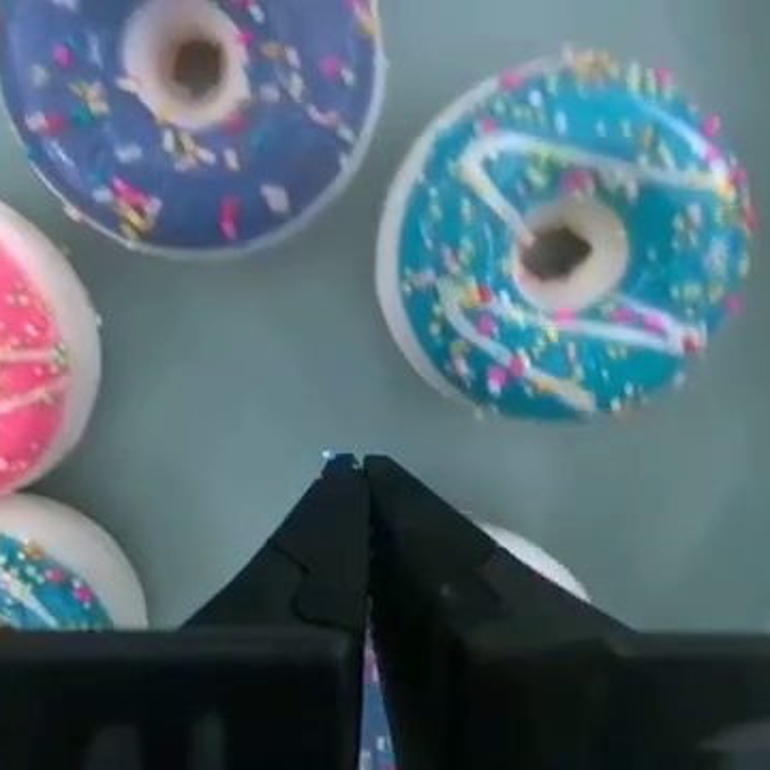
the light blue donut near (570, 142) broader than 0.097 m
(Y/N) N
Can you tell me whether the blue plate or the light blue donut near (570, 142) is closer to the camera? Looking at the blue plate and the light blue donut near (570, 142), what sits nearer the lens is the light blue donut.
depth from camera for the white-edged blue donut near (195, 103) The estimated depth of the white-edged blue donut near (195, 103) from the camera is 0.084 m.
